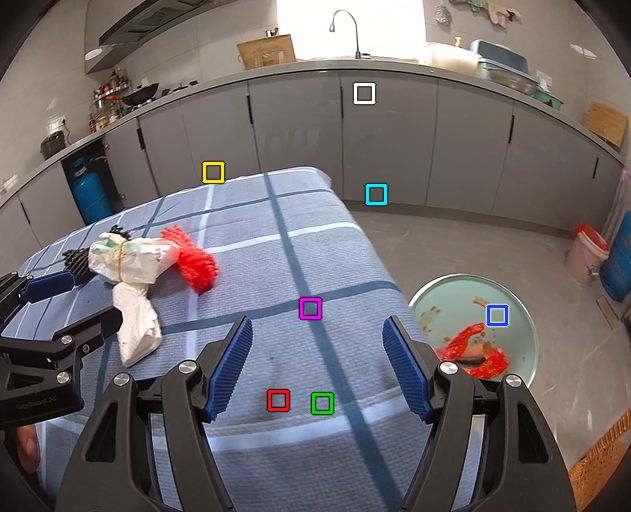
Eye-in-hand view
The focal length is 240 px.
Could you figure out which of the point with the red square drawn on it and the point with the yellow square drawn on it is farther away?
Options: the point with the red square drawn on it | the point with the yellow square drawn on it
the point with the yellow square drawn on it
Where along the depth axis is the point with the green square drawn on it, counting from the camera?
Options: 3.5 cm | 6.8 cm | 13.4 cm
13.4 cm
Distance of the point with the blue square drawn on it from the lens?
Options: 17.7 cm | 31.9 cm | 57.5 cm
31.9 cm
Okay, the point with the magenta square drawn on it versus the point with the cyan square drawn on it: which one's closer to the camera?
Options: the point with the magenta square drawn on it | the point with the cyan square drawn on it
the point with the magenta square drawn on it
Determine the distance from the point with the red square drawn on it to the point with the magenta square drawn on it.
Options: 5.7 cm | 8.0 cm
8.0 cm
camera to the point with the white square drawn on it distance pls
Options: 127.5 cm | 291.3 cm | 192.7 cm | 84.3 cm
84.3 cm
